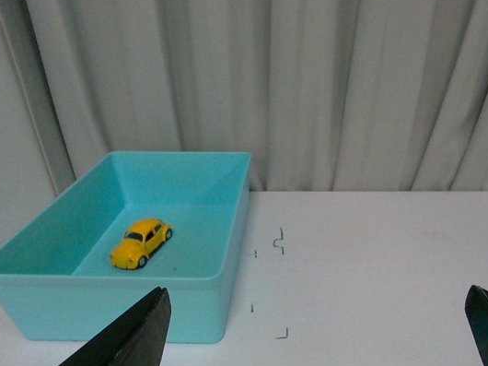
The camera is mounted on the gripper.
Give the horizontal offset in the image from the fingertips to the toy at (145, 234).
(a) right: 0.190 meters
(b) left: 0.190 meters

b

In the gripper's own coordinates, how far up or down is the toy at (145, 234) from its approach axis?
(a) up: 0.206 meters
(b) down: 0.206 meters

b

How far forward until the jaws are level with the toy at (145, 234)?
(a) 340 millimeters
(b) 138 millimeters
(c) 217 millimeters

a

